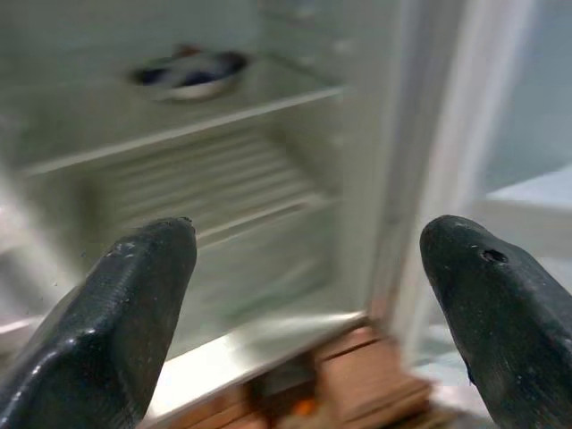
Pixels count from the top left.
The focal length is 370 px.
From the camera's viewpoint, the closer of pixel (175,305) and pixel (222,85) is pixel (175,305).
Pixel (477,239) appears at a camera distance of 0.079 m.
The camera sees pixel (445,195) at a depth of 0.345 m.
